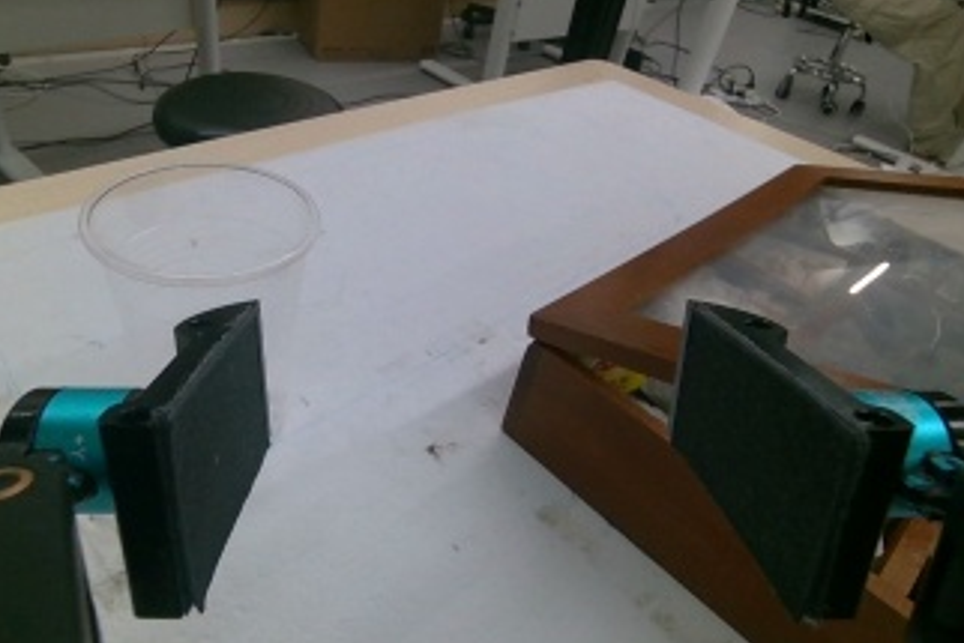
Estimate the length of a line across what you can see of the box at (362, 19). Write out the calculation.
Real size: about 55.4 cm
Edges: (303, 19), (441, 19)
Apparent size = 441 - 303 = 138 px
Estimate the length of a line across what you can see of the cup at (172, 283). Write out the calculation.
Real size: about 5.7 cm
Edges: (104, 272), (293, 305)
Apparent size = sqrt((293 - 104)^2 + (305 - 272)^2) = 192 px
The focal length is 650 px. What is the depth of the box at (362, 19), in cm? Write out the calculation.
Depth = focal length * real size / apparent size = 650 * 55.4 / 138 = 260.9 cm
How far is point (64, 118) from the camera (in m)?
1.873
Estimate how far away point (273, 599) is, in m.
0.207
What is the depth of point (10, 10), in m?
1.452
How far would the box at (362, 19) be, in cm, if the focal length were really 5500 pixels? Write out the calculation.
Depth = focal length * real size / apparent size = 5500 * 55.4 / 138 = 2208.0 cm
